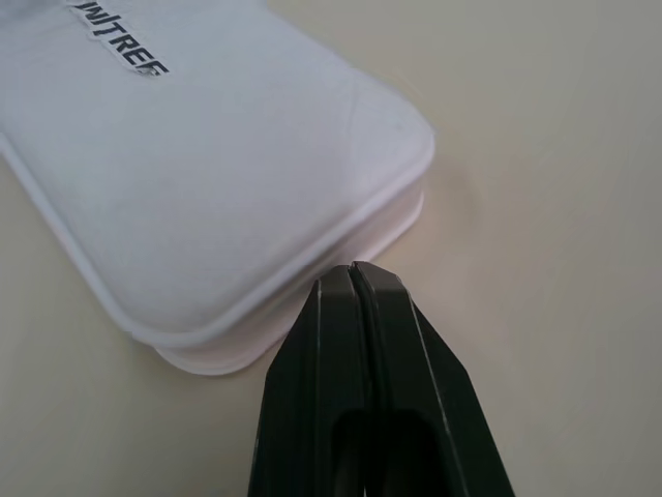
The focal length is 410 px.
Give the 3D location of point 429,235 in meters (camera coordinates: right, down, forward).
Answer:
(0.030, -0.004, 0.116)

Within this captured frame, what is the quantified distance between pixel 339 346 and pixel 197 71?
94mm

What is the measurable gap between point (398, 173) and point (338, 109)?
2.6cm

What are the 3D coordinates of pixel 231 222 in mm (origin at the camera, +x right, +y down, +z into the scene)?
(-20, -6, 88)

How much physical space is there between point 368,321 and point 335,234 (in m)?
0.03

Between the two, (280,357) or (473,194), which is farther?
(473,194)

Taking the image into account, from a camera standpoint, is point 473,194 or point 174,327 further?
point 473,194

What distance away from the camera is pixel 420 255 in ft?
0.37

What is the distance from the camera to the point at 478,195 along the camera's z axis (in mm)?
121

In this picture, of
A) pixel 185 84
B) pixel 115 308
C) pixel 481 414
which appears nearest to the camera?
pixel 481 414

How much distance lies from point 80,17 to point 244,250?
11.3 centimetres

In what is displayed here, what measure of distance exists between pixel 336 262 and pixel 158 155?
0.167 ft

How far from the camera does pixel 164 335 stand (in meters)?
0.08

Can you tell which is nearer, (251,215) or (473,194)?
(251,215)

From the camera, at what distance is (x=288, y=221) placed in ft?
0.29

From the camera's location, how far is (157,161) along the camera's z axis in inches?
3.87

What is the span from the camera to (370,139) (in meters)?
0.10

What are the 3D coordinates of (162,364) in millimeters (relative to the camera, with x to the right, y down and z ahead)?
(-41, 30, 103)

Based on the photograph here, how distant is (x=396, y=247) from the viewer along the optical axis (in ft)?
0.38

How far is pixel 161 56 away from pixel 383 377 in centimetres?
11.4

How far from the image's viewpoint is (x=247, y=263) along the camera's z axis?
8.3cm

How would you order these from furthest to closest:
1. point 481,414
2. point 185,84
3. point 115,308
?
point 185,84 > point 115,308 > point 481,414

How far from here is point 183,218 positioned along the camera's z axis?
8.9cm
